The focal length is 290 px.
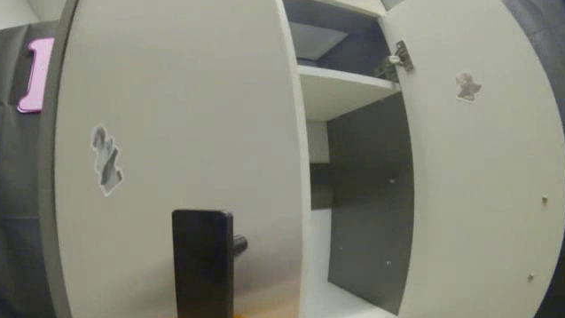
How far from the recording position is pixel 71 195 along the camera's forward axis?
161 millimetres

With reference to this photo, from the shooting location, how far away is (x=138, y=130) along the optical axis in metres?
0.16

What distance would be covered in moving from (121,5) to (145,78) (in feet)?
0.33

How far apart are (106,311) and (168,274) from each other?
0.228 feet

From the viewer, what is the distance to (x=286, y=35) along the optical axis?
0.513 feet

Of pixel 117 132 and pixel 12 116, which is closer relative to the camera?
pixel 117 132

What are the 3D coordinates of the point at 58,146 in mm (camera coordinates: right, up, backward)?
(-164, 15, -164)

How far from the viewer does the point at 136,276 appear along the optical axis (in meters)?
0.15

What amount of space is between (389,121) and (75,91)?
43.3 cm

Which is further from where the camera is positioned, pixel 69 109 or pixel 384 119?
pixel 384 119

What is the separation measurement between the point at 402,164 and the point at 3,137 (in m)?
0.98

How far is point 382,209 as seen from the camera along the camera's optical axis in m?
0.46

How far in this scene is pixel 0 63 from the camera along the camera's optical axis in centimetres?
52.6

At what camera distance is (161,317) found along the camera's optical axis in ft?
0.49

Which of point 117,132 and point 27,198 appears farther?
point 27,198

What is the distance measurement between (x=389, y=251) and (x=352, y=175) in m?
0.17

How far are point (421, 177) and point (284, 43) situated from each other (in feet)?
1.07

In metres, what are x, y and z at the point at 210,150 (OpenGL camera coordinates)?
(-0.040, 0.006, -0.154)

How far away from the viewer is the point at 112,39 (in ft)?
0.58

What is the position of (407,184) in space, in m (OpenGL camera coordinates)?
(0.198, -0.039, -0.412)

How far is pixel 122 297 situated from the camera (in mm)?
152
